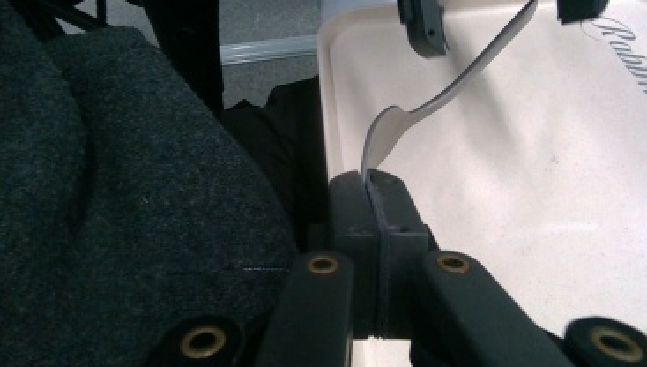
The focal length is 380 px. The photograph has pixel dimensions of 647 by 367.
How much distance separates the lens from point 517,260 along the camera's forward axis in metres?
0.19

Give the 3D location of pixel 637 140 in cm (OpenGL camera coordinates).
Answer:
(18.8, 2.6, -22.4)

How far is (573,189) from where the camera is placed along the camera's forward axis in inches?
8.33

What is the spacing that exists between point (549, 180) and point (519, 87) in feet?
0.24

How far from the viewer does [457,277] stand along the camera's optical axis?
0.07m

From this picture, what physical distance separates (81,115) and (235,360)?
0.25m

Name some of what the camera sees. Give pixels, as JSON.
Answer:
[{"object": "spoon", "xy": [448, 94]}]

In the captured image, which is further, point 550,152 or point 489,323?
point 550,152

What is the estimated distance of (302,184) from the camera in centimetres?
30.1

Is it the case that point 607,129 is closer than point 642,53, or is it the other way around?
point 607,129

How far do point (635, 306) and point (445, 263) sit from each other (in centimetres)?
16.4

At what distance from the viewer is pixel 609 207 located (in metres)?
0.20

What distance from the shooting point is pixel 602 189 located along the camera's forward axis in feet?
0.69

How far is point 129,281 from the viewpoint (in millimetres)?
211

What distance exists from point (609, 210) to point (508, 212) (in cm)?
5.3

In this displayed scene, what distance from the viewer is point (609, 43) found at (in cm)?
26.9

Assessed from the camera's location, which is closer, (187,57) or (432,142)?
(432,142)

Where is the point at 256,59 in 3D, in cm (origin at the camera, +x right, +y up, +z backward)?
(-23.2, 43.2, -133.2)
